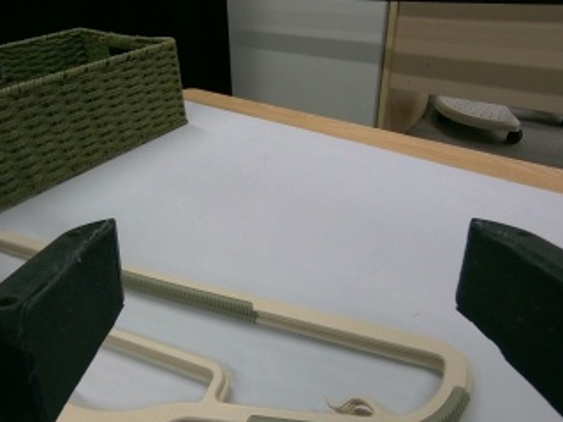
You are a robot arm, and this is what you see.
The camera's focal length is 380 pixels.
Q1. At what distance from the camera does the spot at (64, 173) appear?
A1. 43.1 centimeters

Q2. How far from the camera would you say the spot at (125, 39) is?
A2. 55.1 centimeters

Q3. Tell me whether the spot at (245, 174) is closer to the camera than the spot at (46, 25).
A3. yes

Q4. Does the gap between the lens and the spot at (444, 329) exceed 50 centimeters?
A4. no

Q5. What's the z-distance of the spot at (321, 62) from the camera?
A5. 153.4 centimeters

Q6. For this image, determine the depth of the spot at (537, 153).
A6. 160.4 centimeters

